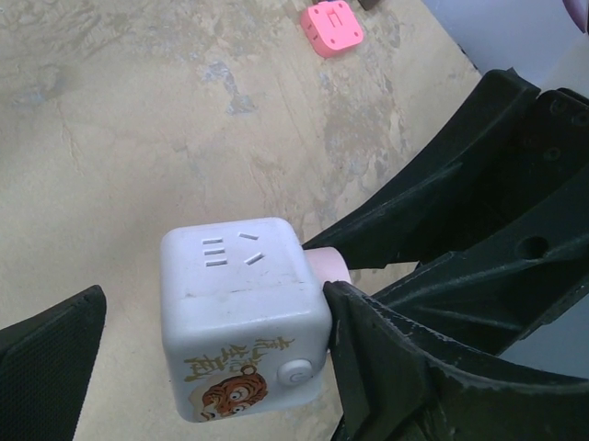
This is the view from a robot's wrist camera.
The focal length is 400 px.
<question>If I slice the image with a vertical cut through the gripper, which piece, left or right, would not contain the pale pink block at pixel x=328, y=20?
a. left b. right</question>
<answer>a.</answer>
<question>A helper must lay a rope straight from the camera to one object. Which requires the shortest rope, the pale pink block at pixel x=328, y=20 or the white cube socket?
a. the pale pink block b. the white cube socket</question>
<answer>b.</answer>
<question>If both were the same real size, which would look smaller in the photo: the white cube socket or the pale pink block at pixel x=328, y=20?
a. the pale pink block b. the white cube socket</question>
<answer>a.</answer>
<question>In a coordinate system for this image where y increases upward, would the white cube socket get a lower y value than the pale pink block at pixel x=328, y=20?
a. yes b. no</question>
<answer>a.</answer>
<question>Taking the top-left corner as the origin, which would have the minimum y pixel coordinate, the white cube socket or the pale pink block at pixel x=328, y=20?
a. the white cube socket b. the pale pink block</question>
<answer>b.</answer>
